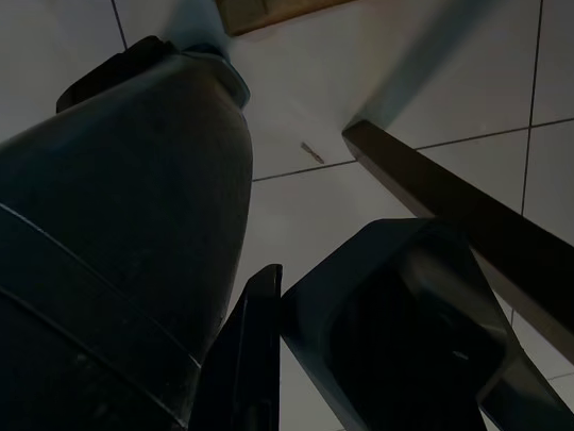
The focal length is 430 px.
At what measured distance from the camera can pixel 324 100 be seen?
59.2cm

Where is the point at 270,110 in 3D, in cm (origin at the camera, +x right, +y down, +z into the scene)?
(-2.3, -14.5, 58.7)

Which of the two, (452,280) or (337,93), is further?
(337,93)

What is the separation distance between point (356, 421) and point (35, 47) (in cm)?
59.4

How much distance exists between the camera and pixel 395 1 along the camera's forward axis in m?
0.557

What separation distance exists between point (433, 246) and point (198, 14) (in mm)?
528

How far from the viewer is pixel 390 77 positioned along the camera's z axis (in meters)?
0.590

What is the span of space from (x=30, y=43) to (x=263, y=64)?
0.940 ft

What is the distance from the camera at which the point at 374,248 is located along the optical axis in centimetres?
10.3

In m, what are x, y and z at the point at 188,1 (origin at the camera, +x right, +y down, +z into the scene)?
(-0.123, -0.267, 0.530)

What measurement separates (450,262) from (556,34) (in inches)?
25.79

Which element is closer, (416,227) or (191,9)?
(416,227)

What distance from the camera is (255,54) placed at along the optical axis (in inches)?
22.02

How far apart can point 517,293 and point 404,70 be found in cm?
40.7

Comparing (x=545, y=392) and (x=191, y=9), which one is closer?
(x=545, y=392)

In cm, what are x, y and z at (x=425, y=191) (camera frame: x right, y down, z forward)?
(12.6, -2.3, 39.2)

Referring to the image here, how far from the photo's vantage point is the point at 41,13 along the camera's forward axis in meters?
0.508

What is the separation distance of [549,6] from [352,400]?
0.685 metres

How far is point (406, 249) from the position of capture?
3.89 inches

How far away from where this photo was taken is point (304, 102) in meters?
0.590

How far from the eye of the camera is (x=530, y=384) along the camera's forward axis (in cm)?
10.5
